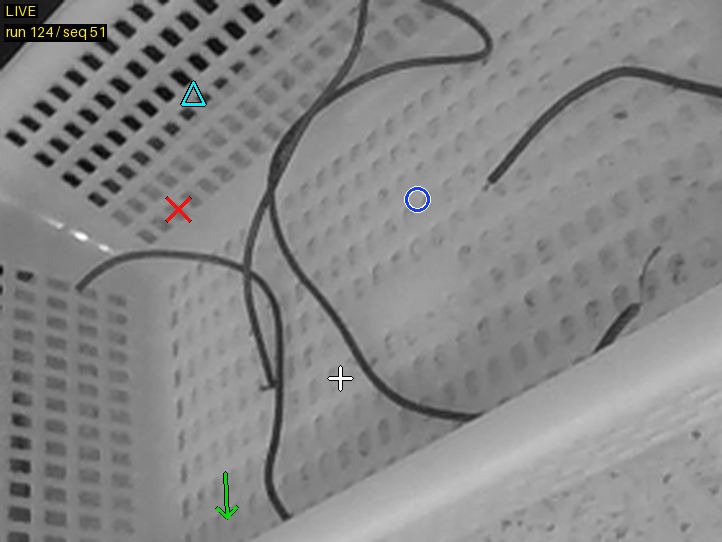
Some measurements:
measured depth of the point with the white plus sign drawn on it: 37.1 cm
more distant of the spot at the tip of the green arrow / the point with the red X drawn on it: the point with the red X drawn on it
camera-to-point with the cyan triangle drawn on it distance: 42.6 cm
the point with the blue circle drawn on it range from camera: 38.2 cm
